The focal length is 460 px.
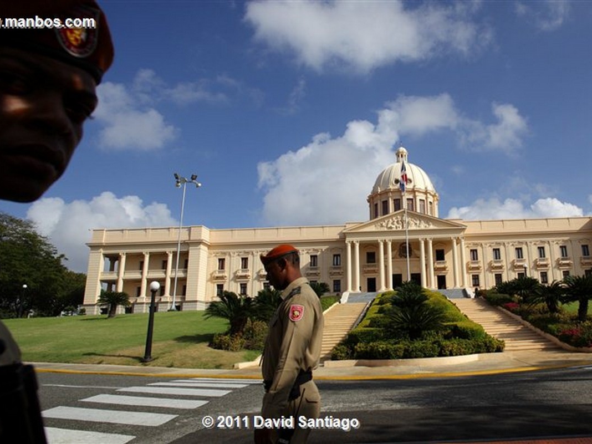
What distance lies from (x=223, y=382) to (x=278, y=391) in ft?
33.2

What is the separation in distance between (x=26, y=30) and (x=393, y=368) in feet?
54.7

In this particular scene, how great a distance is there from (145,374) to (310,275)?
4555 centimetres

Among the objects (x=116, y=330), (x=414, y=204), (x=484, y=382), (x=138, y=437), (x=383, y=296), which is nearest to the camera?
(x=138, y=437)

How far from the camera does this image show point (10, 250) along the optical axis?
5445 cm

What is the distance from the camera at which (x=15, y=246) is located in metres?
56.0

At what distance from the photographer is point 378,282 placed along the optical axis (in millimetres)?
55974

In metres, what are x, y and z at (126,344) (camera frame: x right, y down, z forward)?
(-8.12, 5.88, 21.72)

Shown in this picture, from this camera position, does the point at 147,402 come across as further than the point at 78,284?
No

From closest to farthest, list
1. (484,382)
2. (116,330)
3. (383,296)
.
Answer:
(484,382), (116,330), (383,296)

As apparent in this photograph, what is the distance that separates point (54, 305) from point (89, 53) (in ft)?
245

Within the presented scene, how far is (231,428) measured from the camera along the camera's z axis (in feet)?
20.6

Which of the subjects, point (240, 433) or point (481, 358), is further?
point (481, 358)

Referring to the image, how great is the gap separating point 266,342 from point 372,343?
16.2 m

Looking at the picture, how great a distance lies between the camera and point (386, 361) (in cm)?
1714

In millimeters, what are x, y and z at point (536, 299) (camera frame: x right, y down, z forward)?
(13535, 4347, 26220)

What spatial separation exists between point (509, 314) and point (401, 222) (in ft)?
90.7

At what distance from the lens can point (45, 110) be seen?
97 centimetres

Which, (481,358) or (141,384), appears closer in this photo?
(141,384)

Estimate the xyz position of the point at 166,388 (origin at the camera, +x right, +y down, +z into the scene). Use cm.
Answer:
(-295, 377, 1028)

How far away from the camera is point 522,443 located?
4.87 m

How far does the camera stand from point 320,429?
606cm

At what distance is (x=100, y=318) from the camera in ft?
125
